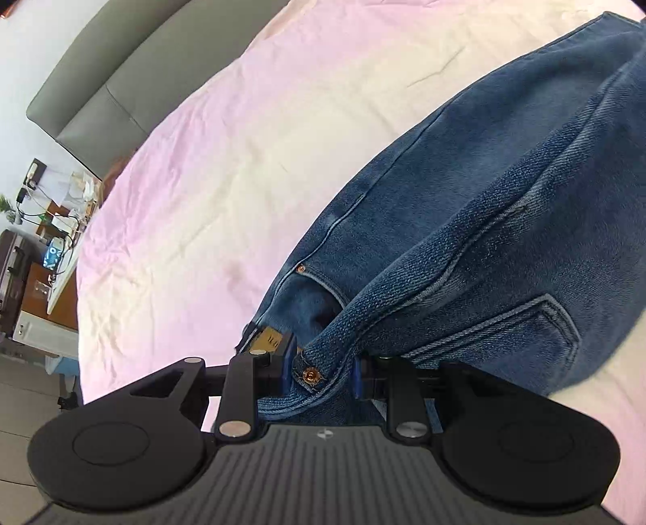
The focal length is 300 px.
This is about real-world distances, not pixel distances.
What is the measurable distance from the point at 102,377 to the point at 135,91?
86.6 cm

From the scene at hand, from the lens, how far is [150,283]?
1.433 ft

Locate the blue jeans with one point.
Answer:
(505,226)

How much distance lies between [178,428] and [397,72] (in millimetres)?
459

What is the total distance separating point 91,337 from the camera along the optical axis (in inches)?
17.83

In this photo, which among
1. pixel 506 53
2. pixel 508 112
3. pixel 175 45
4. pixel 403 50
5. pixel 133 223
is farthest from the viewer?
pixel 175 45

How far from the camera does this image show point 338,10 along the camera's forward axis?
1.626ft

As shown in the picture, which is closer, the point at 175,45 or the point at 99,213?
the point at 99,213

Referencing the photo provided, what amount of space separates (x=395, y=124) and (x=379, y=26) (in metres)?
0.290

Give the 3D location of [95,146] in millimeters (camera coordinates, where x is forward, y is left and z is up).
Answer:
(808, 830, 446)

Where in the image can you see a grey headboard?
(109, 77)

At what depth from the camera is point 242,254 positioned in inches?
14.19

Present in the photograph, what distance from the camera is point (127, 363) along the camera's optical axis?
39.2 cm

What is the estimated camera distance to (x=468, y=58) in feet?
1.024

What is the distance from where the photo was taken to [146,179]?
542 millimetres

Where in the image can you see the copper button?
(309, 376)

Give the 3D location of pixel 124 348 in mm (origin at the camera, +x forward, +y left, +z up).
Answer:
(410, 327, -132)

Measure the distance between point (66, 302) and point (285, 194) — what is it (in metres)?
1.270

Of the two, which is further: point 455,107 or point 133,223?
point 133,223

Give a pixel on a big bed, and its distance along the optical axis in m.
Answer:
(250, 133), 0.444 m

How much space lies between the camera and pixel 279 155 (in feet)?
1.303
